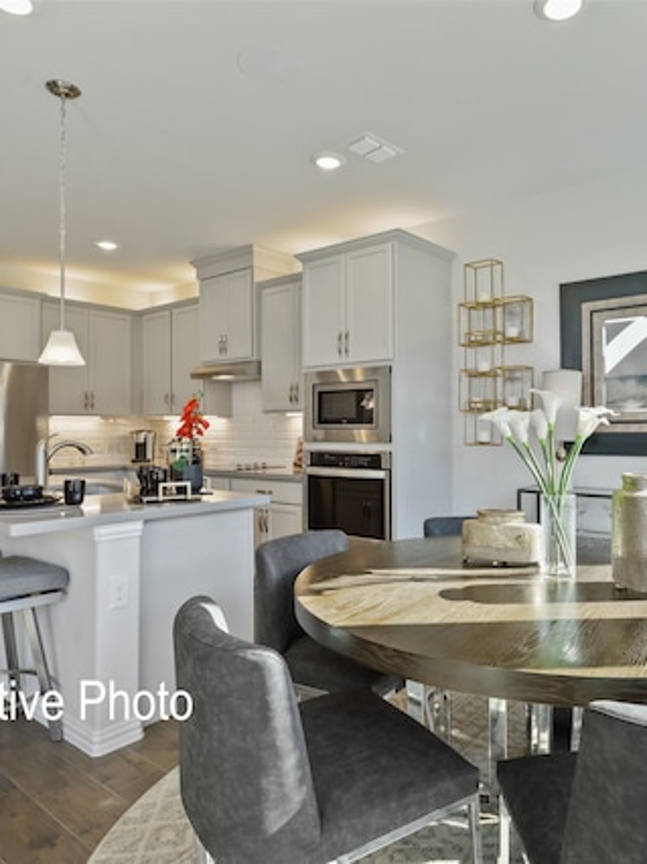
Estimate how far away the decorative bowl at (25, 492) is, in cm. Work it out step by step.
Edge pixels: (0, 492), (44, 492)
True size ≈ 17.7 cm
Apparent size = 44 - 0 = 44 px
Focal length ≈ 630 px
Distance = focal length · true size / apparent size = 630 · 17.7 / 44 = 253.4 cm
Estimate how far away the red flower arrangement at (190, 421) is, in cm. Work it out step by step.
Edge pixels: (192, 396), (192, 440)
True size ≈ 19.4 cm
Apparent size = 440 - 396 = 44 px
Distance = focal length · true size / apparent size = 630 · 19.4 / 44 = 277.8 cm
